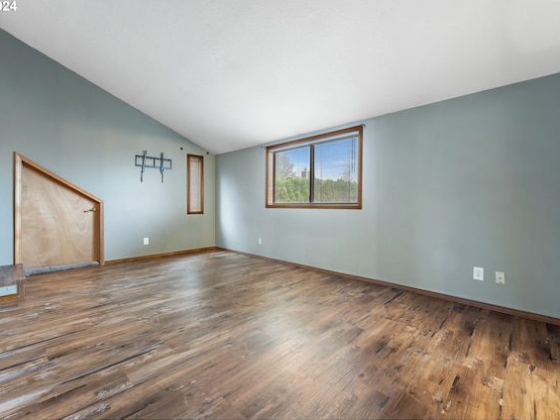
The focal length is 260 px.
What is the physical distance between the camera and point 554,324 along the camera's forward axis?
7.17ft

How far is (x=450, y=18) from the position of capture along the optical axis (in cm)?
196

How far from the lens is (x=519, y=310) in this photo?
236 cm

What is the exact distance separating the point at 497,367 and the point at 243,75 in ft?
11.8

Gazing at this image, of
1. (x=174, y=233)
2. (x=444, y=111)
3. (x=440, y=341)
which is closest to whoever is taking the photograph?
(x=440, y=341)

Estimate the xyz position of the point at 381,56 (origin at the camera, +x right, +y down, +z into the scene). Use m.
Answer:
(0.97, -1.47, 2.46)

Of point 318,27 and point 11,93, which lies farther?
point 11,93

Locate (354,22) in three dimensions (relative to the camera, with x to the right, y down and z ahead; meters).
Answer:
(0.63, -1.59, 2.18)

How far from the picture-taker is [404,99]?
9.55ft

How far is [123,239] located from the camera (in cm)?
468

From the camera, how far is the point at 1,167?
11.9 ft

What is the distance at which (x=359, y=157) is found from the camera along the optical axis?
3501 millimetres

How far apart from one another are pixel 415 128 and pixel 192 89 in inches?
119

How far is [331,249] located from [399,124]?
1912 mm

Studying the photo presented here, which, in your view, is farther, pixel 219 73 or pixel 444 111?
pixel 219 73

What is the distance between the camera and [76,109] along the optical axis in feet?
13.8

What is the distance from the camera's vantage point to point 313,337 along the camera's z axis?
78.7 inches

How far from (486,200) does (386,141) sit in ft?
4.16

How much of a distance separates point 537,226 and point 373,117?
2.05m

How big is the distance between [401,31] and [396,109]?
41.6 inches

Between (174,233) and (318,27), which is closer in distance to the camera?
(318,27)

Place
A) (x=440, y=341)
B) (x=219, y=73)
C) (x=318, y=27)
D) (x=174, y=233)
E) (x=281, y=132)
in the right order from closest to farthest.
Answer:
(x=440, y=341) < (x=318, y=27) < (x=219, y=73) < (x=281, y=132) < (x=174, y=233)

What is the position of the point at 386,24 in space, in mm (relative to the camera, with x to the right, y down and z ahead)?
(889, -1551, 2140)
